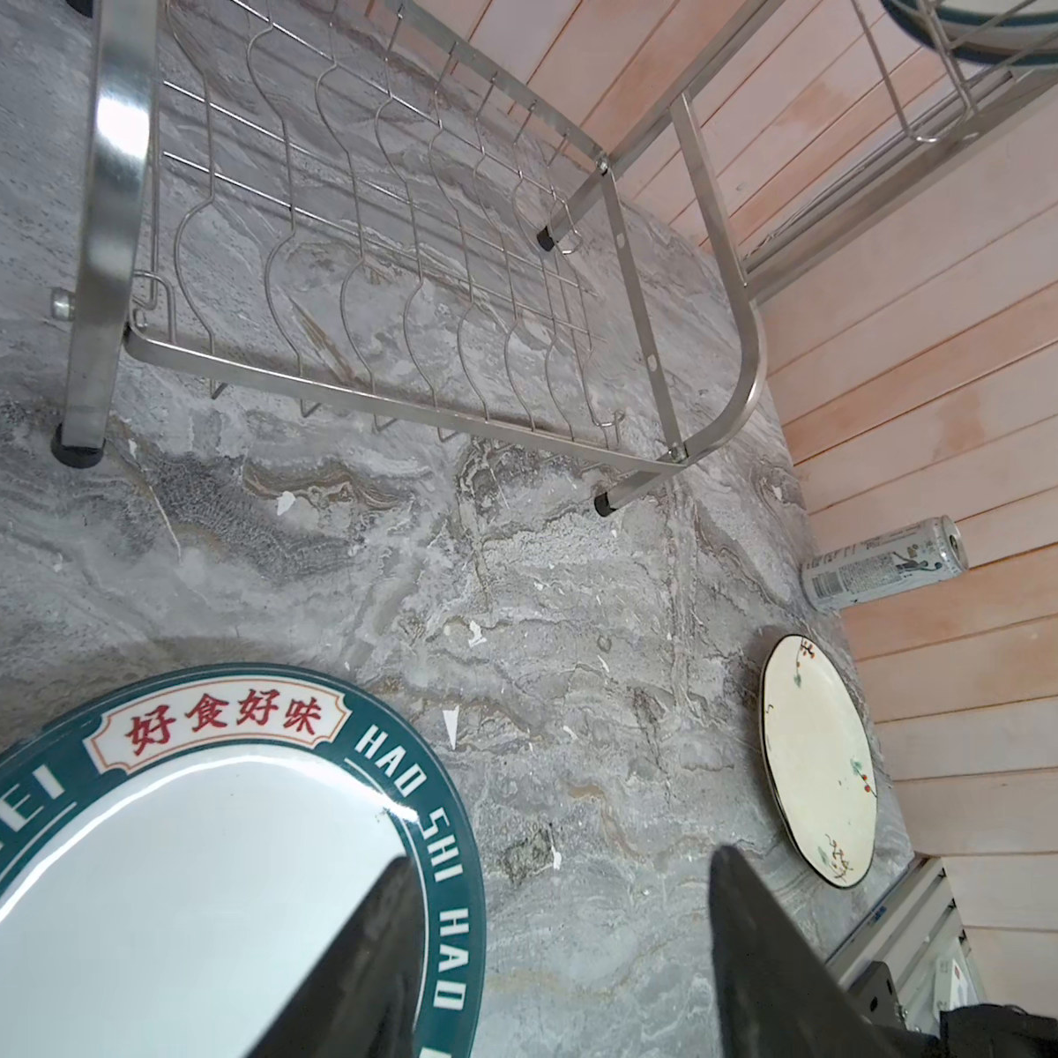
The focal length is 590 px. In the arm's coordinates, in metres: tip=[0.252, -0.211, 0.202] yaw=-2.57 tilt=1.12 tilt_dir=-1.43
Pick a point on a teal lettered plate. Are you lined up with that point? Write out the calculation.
Teal lettered plate: pixel (120, 897)
Going straight down, the gripper lands at: (215, 892)
Gap right in the picture ≈ -0.029 m
Gap up in the picture ≈ -0.001 m
Picture right, in the arm's axes = (cos(yaw), sin(yaw)) = (cos(-2.57), sin(-2.57)) = (-0.841, -0.541)
Picture up, in the arm's axes = (-sin(yaw), cos(yaw)) = (0.541, -0.841)
Move = gap right × picture right + gap up × picture up = -0.029 × (-0.841, -0.541) + (-0.001) × (0.541, -0.841) = (0.024, 0.017) m
Goal = tip + move = (0.252, -0.211) + (0.024, 0.017) = (0.276, -0.194) m
Distance to move = √(0.024² + 0.017²) = 0.029 m
Lined up (within 0.02 m)? 0.029 ≥ 0.02, so no
